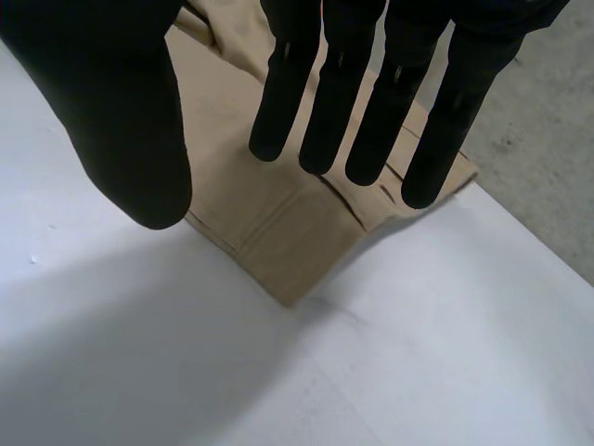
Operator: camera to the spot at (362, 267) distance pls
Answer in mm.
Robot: Around 240 millimeters
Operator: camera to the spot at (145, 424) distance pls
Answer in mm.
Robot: Around 115 millimeters
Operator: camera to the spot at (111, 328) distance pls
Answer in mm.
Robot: Around 130 millimeters
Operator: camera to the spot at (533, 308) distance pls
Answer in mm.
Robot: Around 342 millimeters
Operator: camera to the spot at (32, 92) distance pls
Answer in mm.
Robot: Around 189 millimeters
